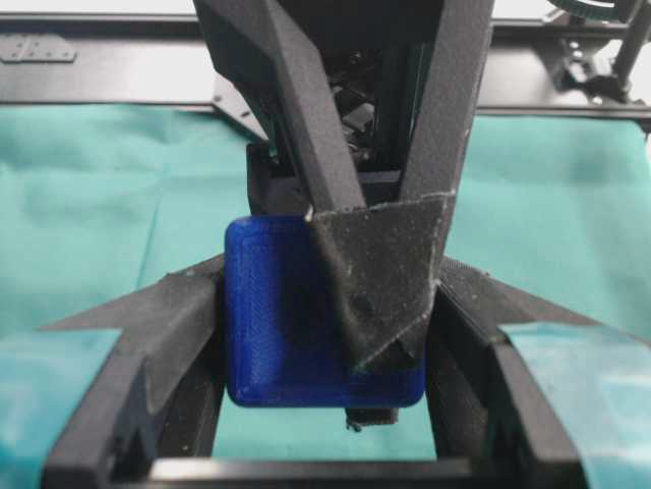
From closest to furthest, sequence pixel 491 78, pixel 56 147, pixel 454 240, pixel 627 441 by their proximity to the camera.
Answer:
pixel 627 441 < pixel 454 240 < pixel 56 147 < pixel 491 78

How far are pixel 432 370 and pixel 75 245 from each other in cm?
48.0

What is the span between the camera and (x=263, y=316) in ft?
0.404

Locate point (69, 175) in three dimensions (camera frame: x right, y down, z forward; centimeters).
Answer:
(-23.2, -6.2, 61.4)

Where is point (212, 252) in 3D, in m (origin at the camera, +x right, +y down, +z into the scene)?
(-0.088, 0.010, 0.559)

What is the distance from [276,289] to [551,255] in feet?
1.611

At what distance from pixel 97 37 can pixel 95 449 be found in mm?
775

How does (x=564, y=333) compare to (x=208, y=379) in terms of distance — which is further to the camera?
(x=208, y=379)

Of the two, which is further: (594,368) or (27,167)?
(27,167)

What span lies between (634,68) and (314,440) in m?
0.581

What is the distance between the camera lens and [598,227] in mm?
585

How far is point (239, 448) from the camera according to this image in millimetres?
448

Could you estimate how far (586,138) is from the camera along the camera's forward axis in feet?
2.137

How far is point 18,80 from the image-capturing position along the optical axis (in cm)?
71.5

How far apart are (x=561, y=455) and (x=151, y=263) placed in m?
0.496

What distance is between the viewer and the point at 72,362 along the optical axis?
9.1 cm

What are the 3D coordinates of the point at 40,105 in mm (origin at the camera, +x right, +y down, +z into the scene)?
(-284, -140, 668)

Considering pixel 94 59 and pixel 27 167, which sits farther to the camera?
pixel 94 59

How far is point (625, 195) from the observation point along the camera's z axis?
610 mm

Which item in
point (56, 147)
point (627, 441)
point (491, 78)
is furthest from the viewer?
point (491, 78)

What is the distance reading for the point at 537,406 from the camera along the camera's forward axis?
89 mm

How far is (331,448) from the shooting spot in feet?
1.475

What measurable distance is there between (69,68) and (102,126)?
5.17 inches
